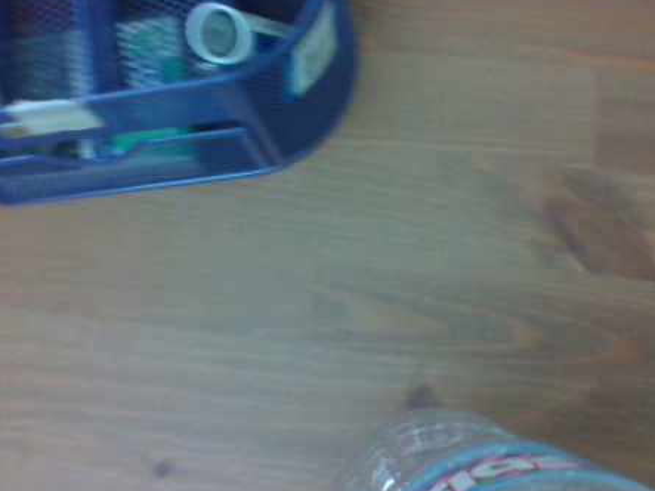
Operator: Are the camera and point <232, 408> separated by more than 50 centimeters? (Y/N)
Robot: N
Operator: Need the farther of point <287, 19> and the organizer near <93, 45> from the camera.
Robot: It's point <287, 19>.
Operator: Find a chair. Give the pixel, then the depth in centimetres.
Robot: I don't see a chair.
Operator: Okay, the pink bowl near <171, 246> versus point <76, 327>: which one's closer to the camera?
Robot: This photo doesn't show any pink bowl.
